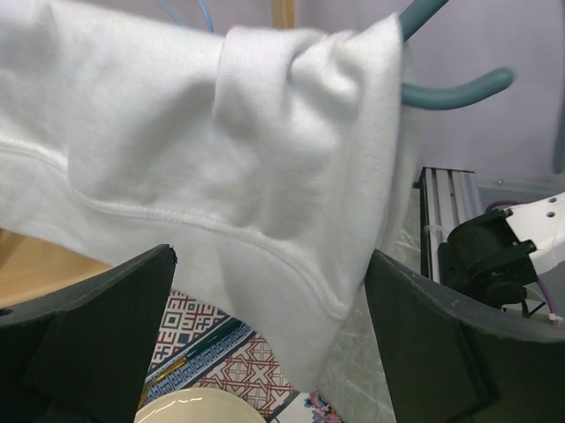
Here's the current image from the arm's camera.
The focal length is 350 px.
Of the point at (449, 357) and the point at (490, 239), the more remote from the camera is the point at (490, 239).
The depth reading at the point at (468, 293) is 381 millimeters.
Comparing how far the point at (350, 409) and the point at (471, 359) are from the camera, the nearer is the point at (471, 359).
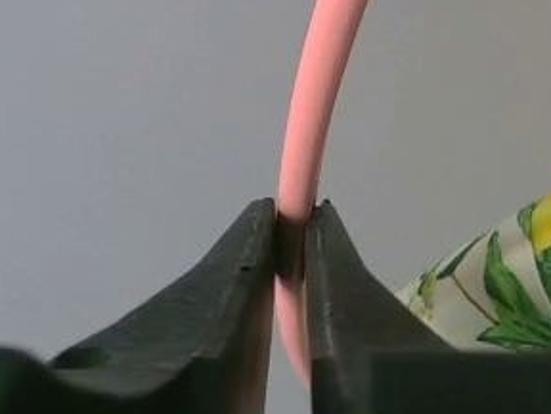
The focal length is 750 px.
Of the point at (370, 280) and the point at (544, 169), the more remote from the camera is the point at (544, 169).
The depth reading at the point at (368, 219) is 340 millimeters.
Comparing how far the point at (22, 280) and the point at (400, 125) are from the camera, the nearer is the point at (400, 125).
